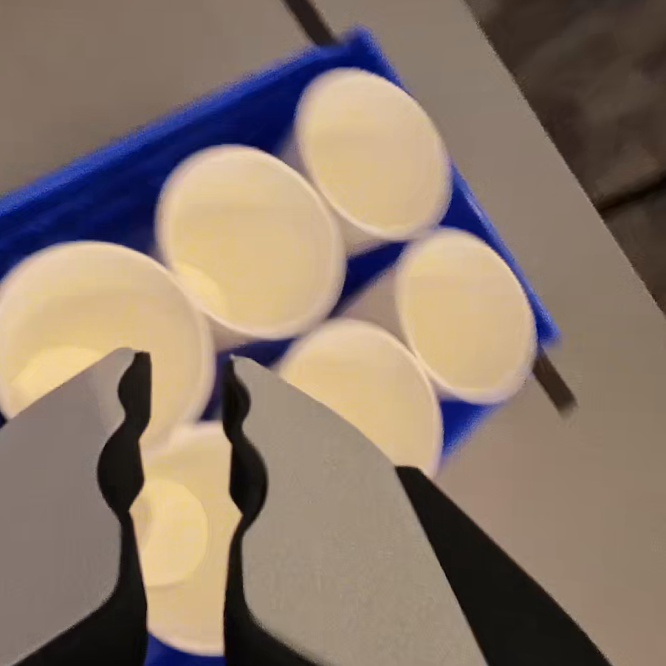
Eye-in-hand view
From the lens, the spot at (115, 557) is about 7 centimetres away.
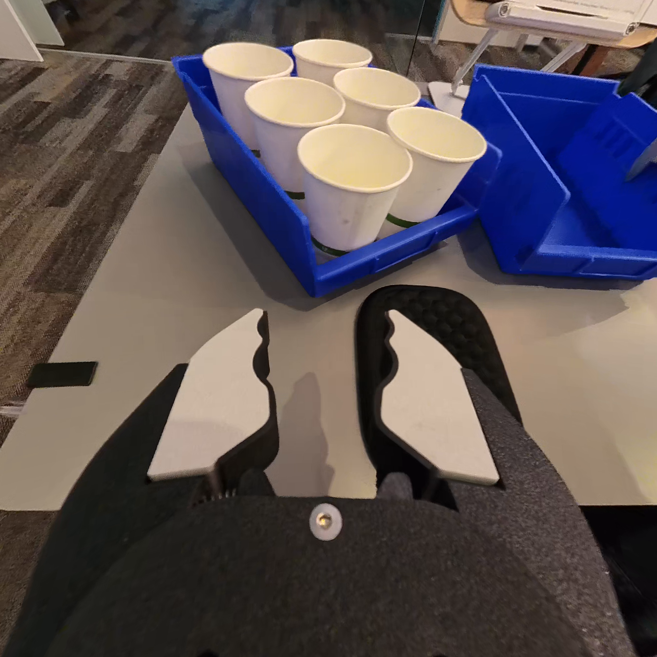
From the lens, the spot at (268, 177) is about 20 centimetres away.
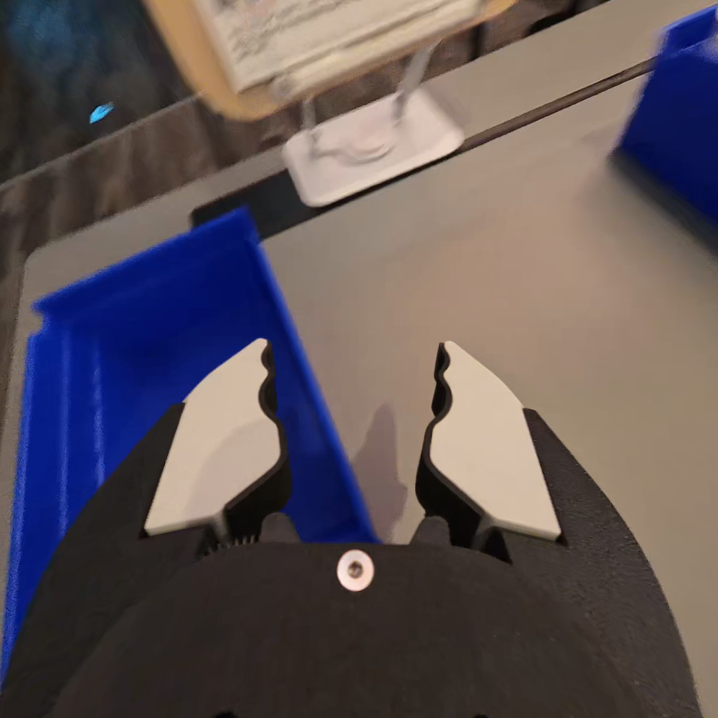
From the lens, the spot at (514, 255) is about 32 centimetres away.
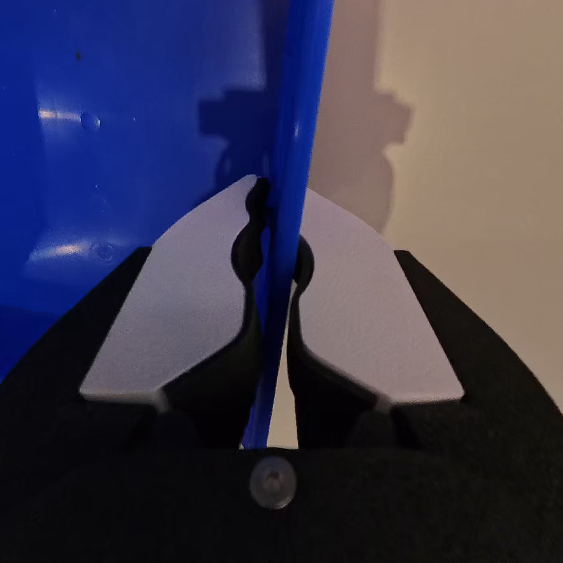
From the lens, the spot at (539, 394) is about 7 centimetres away.
